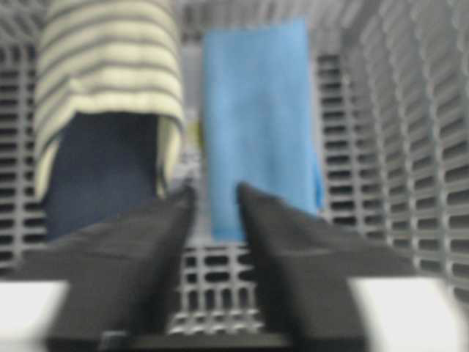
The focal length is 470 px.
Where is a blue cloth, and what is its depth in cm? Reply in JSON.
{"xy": [258, 122], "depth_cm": 31.9}
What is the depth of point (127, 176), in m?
0.35
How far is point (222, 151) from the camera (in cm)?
32.3
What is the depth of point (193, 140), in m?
0.37
